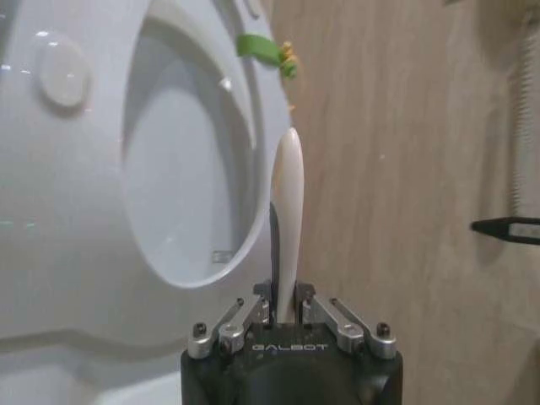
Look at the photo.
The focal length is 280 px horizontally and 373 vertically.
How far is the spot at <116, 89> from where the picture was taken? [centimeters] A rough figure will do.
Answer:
It's about 25 centimeters away.
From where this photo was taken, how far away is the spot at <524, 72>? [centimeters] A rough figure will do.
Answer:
The depth is 52 centimeters.
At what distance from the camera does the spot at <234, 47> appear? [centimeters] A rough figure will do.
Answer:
Approximately 41 centimeters.
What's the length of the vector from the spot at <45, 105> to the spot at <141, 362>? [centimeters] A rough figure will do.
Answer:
Somewhere around 25 centimeters.
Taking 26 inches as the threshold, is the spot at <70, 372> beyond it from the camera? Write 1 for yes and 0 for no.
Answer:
0
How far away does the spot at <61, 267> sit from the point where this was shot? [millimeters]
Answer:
239 millimeters from the camera.
